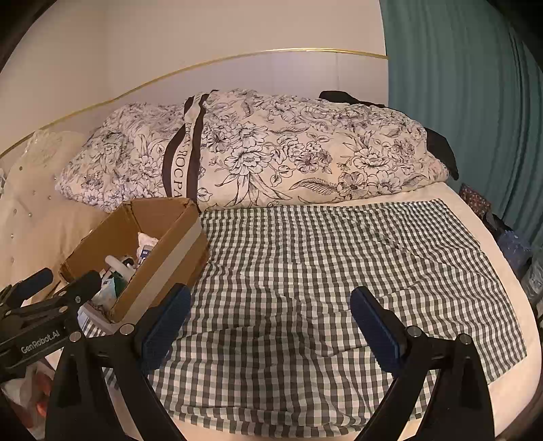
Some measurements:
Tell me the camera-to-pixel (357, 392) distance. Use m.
0.190
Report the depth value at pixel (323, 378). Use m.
0.215
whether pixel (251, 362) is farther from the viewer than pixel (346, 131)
Nope.
